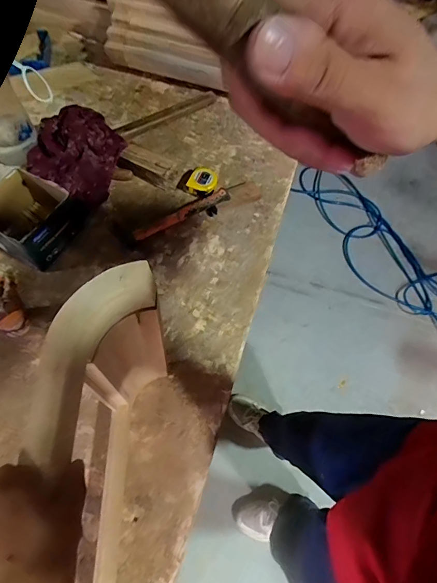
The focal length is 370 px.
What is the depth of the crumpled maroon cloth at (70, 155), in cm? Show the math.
Opposite edges: (38, 129), (116, 168)
True size ~ 20.1 cm
Apparent size = sqrt((116 - 38)**2 + (168 - 129)**2) = 87 px
Depth = focal length * true size / apparent size = 370 * 20.1 / 87 = 85.5 cm
